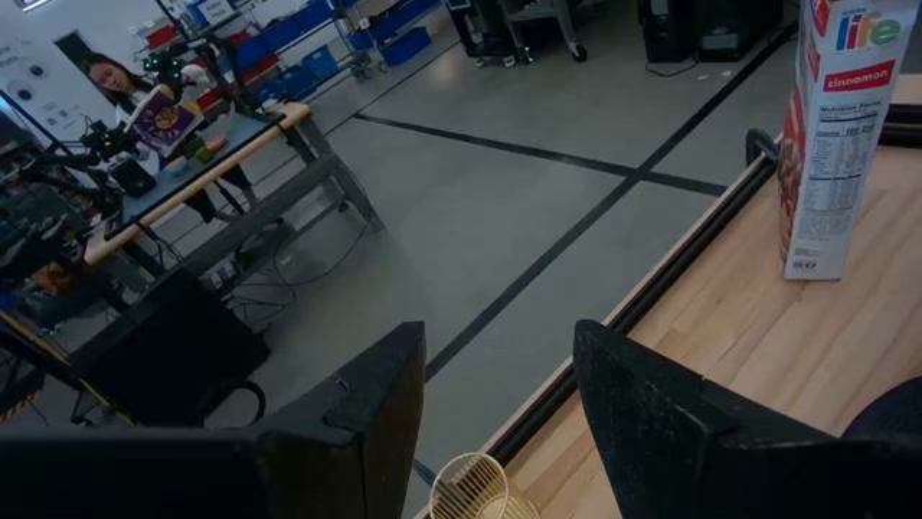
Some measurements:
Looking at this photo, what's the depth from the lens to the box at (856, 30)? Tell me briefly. I'd estimate 14.3 inches.
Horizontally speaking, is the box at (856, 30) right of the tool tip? yes
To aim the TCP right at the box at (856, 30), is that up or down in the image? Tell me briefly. It's up.
